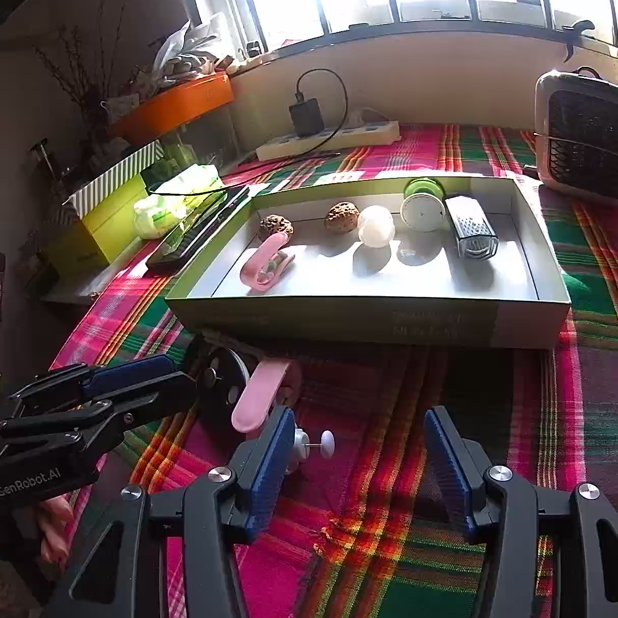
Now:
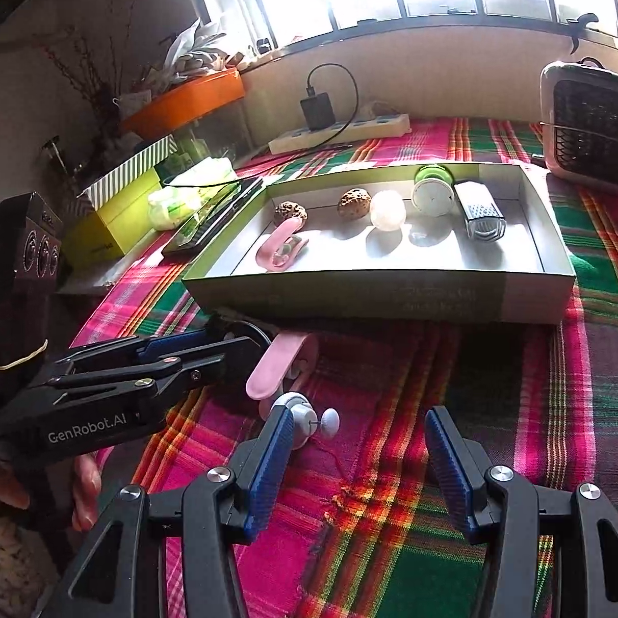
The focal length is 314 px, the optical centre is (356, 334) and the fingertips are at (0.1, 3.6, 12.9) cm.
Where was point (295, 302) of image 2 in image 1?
[281, 323]
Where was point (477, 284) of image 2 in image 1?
[468, 311]
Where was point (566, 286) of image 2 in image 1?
[560, 312]
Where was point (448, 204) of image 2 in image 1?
[439, 220]
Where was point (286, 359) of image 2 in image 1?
[270, 387]
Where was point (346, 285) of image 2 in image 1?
[332, 310]
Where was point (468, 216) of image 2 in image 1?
[459, 234]
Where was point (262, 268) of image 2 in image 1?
[246, 286]
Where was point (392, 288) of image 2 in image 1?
[380, 315]
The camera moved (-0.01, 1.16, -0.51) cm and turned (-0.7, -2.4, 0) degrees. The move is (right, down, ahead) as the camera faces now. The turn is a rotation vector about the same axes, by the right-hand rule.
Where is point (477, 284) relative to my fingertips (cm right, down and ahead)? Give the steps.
Match in image 1: (468, 311)
Lens distortion: small
Corrected for the turn = (468, 311) rotated by (0.7, 2.4, 0) degrees = (483, 307)
Disparity in y = 307 − 284 = 23 px
Pixels from centre = 307 − 334 = -27 px
Depth = (focal length × move down − pixels from centre × move ahead) ÷ disparity = (314 × 1.16 − (-27) × (-0.51)) ÷ 23 = (364.24 − 13.77) ÷ 23 = 350.47 ÷ 23 = 15.2 cm
Right of the camera ≈ 6.3 cm
Down from the camera ≈ -2.6 cm
From the fingertips = (right, down, depth) − fingertips = (6.3, -2.6, 15.2) − (0.1, 3.6, 12.9) = (6.2, -6.2, 2.3) cm
Would the fingertips close on that exact spot? no
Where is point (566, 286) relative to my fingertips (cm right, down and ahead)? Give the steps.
Match in image 1: (560, 312)
Lens distortion: too large to triangulate
Depth ≈ 12.6 cm
Right of the camera ≈ 10.2 cm
Down from the camera ≈ -2.3 cm
From the fingertips = (right, down, depth) − fingertips = (10.2, -2.3, 12.6) − (0.1, 3.6, 12.9) = (10.1, -5.9, -0.3) cm
Would the fingertips close on that exact spot? no
